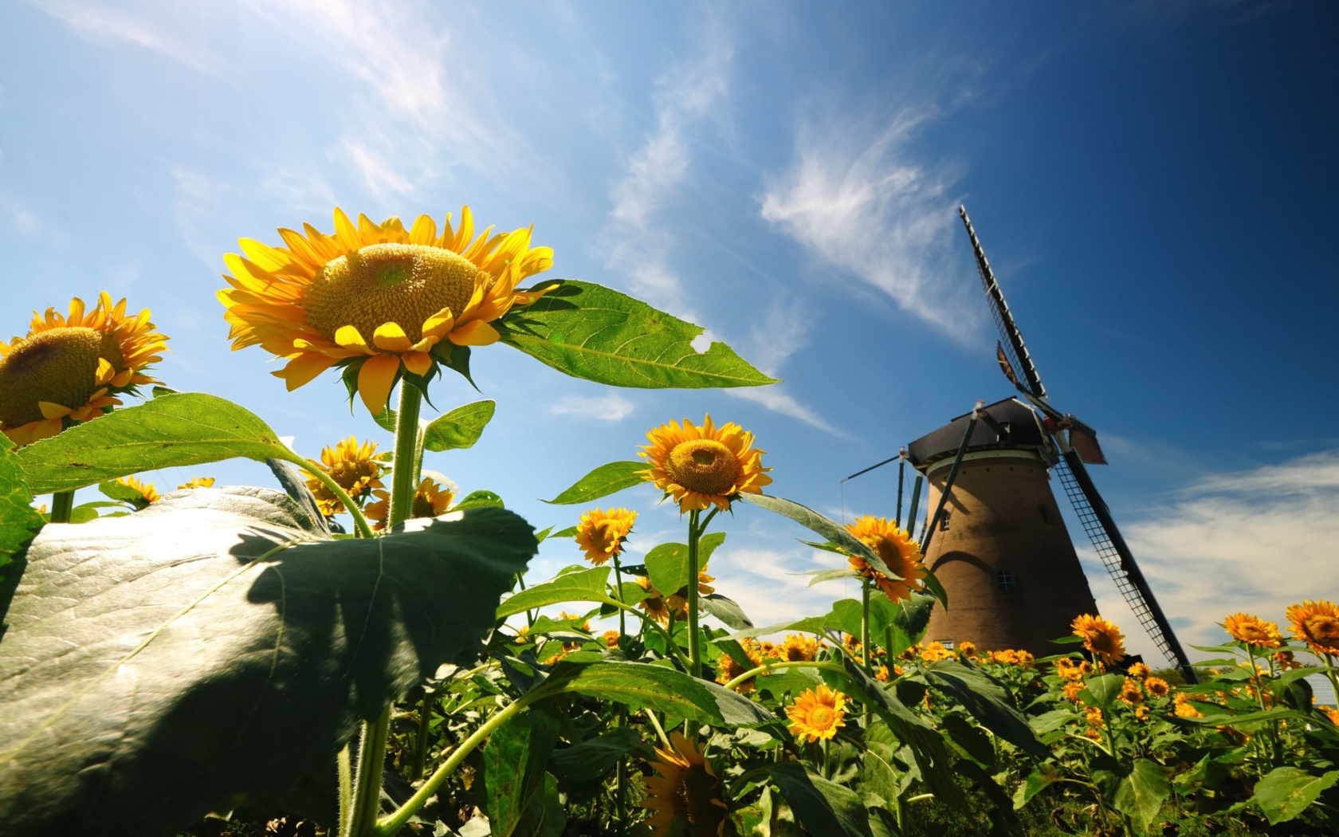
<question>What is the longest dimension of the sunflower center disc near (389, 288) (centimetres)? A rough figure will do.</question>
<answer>13</answer>
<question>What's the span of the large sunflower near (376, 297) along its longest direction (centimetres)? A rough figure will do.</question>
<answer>24</answer>
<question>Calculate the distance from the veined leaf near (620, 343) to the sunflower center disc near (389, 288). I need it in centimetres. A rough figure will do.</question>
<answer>17</answer>
